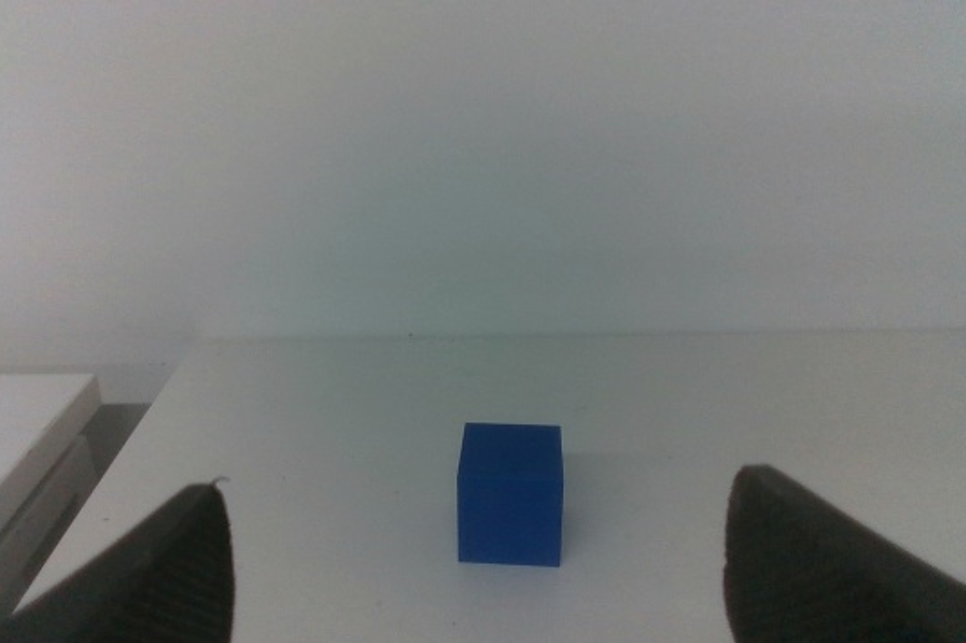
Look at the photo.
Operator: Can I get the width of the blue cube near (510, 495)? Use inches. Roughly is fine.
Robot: Roughly 2 inches
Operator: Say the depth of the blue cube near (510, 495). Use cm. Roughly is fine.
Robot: Roughly 38 centimeters
